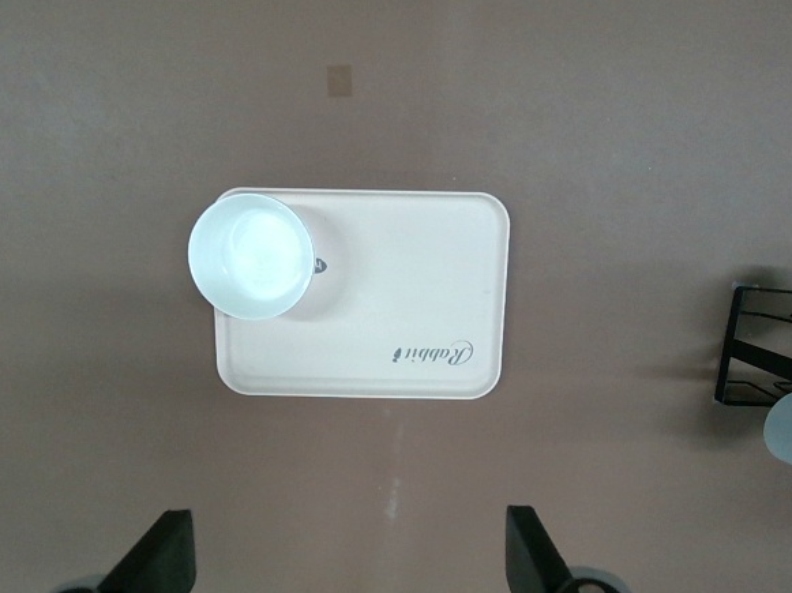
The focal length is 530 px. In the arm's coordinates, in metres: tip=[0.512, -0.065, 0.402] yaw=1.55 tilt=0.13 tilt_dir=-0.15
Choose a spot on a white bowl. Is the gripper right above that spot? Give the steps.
White bowl: at (250, 244)
Spot straight below the gripper: (382, 294)
Offset right in the picture: about -0.133 m
Offset up in the picture: about 0.057 m
Picture right, in the arm's axes = (cos(yaw), sin(yaw)) = (cos(1.55), sin(1.55)) = (0.021, 1.000)
Picture up, in the arm's axes = (-sin(yaw), cos(yaw)) = (-1.000, 0.021)
Move = offset right * picture right + offset up * picture up = -0.133 * (0.021, 1.000) + 0.057 * (-1.000, 0.021) = (-0.060, -0.132) m
Target = tip + move = (0.512, -0.065) + (-0.060, -0.132) = (0.452, -0.197) m
Length of the move = sqrt((-0.060)^2 + (-0.132)^2) = 0.145 m
Lined up (within 0.02 m)? 0.145 >= 0.02, so no
